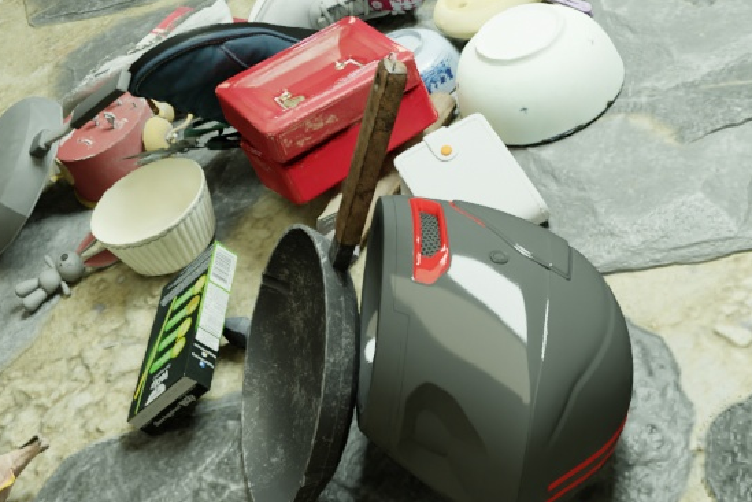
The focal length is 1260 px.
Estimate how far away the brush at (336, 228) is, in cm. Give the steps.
Edges: (330, 203), (346, 268)
Physical span across the view ~ 5.7 cm
Apparent span = sqrt((346 - 330)**2 + (268 - 203)**2) = 67 px
Depth = focal length * physical span / apparent span = 1260 * 5.7 / 67 = 107.2 cm
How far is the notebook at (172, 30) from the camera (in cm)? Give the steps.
Edges: (116, 78), (227, 2)
Physical span across the view ~ 15.6 cm
Apparent span = sqrt((227 - 116)**2 + (78 - 2)**2) = 135 px
Depth = focal length * physical span / apparent span = 1260 * 15.6 / 135 = 145.6 cm
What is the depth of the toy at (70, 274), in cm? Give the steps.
Edges: (20, 302), (103, 244)
Physical span across the view ~ 9.7 cm
Apparent span = sqrt((103 - 20)**2 + (302 - 244)**2) = 101 px
Depth = focal length * physical span / apparent span = 1260 * 9.7 / 101 = 121.0 cm
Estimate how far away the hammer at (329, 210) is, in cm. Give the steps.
Edges: (457, 100), (225, 334)
Physical span across the view ~ 28.5 cm
Apparent span = sqrt((457 - 225)**2 + (334 - 100)**2) = 330 px
Depth = focal length * physical span / apparent span = 1260 * 28.5 / 330 = 108.8 cm
